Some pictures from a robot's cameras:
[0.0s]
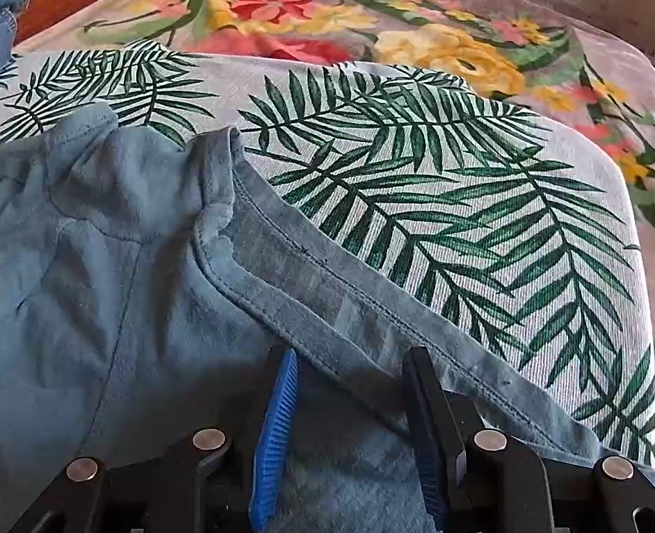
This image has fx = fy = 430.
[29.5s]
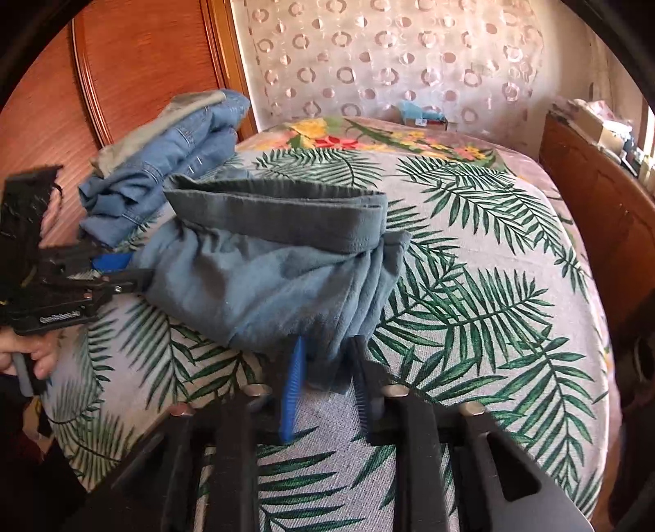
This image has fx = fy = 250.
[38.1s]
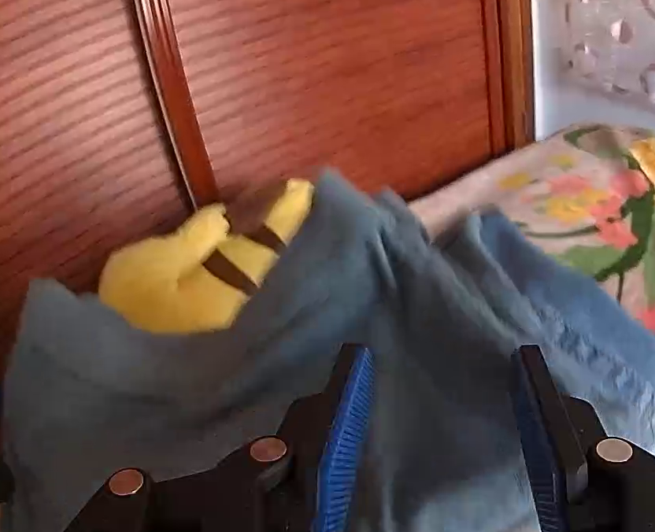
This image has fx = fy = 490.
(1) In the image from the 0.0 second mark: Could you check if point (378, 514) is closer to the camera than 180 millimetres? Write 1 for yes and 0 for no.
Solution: 1
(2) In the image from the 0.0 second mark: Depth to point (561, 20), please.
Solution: 880 millimetres
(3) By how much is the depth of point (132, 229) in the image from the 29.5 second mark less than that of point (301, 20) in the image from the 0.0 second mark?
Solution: 526 millimetres
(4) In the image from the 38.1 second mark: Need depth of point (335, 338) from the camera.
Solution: 187 millimetres
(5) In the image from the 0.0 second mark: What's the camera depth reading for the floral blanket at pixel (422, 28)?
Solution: 774 millimetres
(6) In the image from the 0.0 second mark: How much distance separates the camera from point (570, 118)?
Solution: 614 millimetres
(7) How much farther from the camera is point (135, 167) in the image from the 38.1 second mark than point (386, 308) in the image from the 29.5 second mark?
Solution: 564 millimetres
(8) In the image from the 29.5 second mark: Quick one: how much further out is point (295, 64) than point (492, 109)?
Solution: 253 millimetres
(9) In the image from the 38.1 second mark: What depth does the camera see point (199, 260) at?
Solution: 582 millimetres
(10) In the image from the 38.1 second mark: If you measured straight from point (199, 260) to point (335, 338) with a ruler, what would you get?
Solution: 428 millimetres
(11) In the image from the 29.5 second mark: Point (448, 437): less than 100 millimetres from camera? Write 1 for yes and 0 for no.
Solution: 1
